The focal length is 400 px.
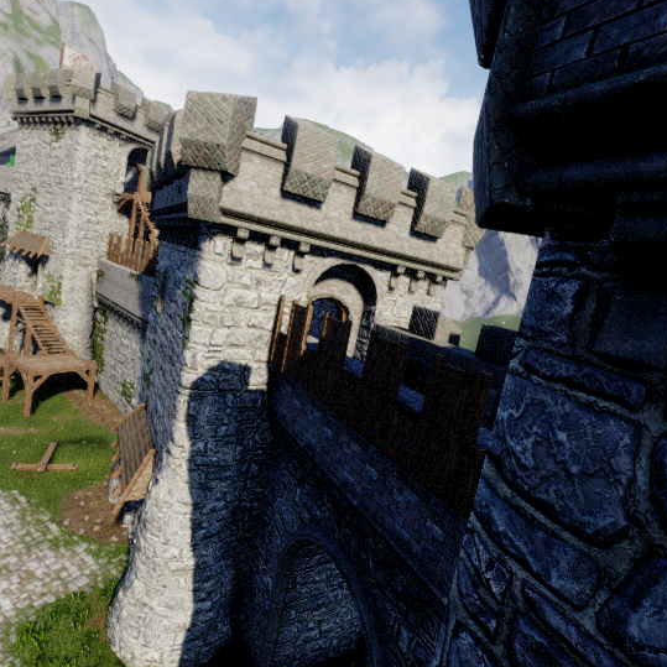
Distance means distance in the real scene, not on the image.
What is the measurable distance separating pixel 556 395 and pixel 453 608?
6.31 feet

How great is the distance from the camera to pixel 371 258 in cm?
1363

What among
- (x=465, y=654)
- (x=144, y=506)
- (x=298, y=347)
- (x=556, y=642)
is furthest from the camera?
(x=144, y=506)

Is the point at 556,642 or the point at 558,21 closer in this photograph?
the point at 558,21

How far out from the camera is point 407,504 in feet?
24.4

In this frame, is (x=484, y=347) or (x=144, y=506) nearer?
(x=484, y=347)

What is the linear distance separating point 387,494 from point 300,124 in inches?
377

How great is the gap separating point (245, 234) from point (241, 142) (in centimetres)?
242

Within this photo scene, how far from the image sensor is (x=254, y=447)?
13.6m

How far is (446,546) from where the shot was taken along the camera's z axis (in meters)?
6.62

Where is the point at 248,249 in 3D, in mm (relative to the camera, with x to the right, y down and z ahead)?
(-2560, -2563, 11853)

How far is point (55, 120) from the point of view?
29533 mm

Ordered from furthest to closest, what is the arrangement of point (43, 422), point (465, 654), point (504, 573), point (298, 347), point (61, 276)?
point (61, 276) > point (43, 422) > point (298, 347) > point (465, 654) > point (504, 573)

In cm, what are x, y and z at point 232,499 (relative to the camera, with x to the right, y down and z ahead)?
(-339, 552, 1351)

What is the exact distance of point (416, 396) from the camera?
27.7 feet

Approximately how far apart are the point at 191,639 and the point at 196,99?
16.1m

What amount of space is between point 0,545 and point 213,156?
17.6m

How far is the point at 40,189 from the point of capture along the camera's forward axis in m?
31.5

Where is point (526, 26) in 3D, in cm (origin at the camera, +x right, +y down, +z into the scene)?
(116, -184, 230)

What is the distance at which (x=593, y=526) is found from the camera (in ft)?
7.52

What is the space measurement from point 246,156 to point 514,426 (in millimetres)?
10340

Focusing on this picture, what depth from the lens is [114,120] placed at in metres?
29.7

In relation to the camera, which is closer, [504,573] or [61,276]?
[504,573]
